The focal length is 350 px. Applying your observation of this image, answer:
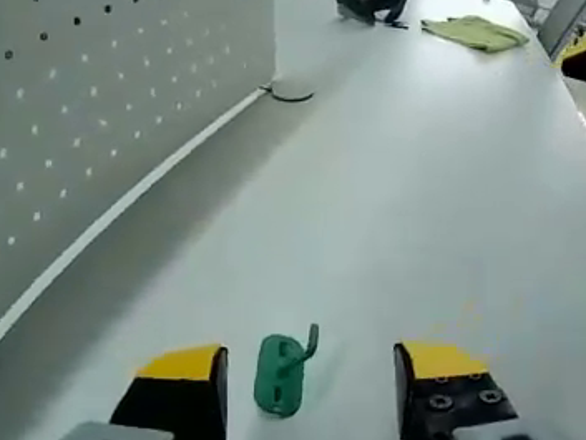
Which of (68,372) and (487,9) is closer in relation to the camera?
(68,372)

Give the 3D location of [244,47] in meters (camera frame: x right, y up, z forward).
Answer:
(-0.052, 0.180, 0.335)

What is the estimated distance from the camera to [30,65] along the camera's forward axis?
149 mm

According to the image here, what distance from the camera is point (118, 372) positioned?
6.79 inches

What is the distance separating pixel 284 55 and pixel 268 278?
0.398 m

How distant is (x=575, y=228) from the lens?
0.761ft

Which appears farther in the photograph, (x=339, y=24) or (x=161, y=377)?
(x=339, y=24)

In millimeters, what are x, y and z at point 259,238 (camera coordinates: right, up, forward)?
(-23, -13, 244)

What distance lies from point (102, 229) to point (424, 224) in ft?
0.812

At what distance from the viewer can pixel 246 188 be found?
0.925 feet

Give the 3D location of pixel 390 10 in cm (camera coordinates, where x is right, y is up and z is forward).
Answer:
(22.0, 46.8, 66.9)

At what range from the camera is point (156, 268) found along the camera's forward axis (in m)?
0.226

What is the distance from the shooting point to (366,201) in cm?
26.7

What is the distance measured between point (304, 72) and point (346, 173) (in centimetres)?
22.7

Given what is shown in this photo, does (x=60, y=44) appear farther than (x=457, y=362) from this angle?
Yes

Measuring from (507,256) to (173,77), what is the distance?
299 mm

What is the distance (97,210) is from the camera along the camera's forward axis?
9.48 inches

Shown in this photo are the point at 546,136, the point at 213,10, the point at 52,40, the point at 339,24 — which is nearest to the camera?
the point at 52,40

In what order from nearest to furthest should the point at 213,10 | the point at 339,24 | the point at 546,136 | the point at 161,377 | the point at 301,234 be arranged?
1. the point at 161,377
2. the point at 301,234
3. the point at 213,10
4. the point at 546,136
5. the point at 339,24

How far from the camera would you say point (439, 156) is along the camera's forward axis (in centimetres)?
30.7

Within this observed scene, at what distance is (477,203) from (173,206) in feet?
0.806

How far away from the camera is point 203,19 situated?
10.43 inches

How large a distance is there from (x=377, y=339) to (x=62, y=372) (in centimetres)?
19.1
